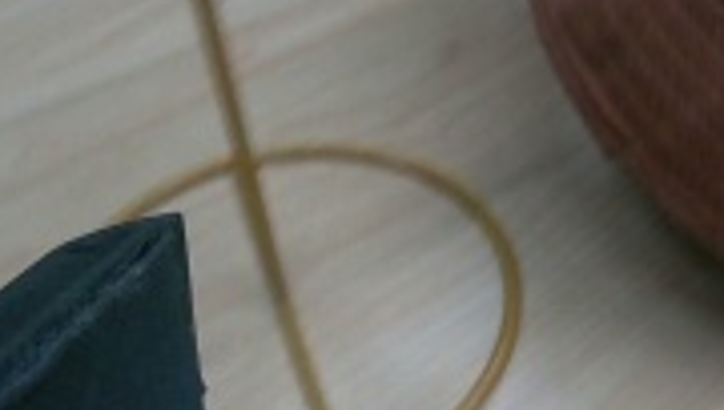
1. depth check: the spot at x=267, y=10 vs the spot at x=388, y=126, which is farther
The spot at x=267, y=10
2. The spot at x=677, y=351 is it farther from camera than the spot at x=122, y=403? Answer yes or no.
Yes
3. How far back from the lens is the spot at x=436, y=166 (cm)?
Roughly 35.3 centimeters
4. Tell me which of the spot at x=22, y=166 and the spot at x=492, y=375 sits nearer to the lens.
The spot at x=492, y=375
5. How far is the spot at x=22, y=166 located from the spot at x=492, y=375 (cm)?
Roughly 22.3 centimeters
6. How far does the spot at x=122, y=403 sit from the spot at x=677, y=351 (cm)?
Roughly 22.9 centimeters
